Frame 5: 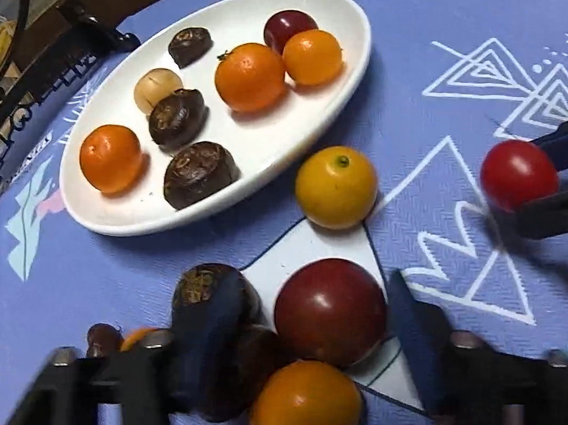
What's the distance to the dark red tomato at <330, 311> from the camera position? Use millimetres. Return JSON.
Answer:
{"estimate_mm": 102}
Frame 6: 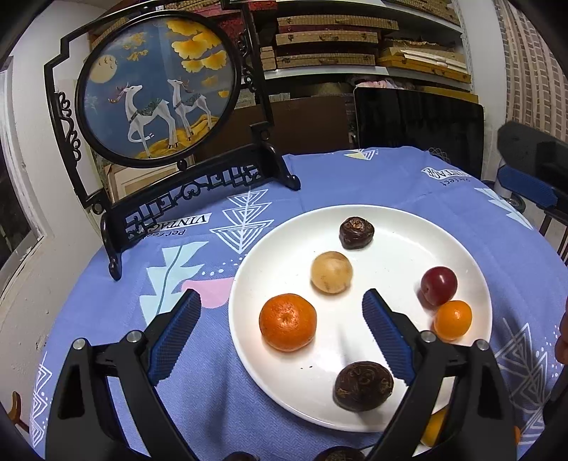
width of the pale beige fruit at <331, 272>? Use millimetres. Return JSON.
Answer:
{"estimate_mm": 41}
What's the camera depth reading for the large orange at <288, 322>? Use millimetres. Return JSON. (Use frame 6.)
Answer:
{"estimate_mm": 149}
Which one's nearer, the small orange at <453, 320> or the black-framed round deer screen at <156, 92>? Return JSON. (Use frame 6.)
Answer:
{"estimate": "small orange"}
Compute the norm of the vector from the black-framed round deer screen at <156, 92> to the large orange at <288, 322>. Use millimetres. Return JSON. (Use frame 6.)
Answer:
{"estimate_mm": 387}
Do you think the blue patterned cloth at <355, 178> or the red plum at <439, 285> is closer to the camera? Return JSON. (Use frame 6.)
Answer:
{"estimate": "red plum"}
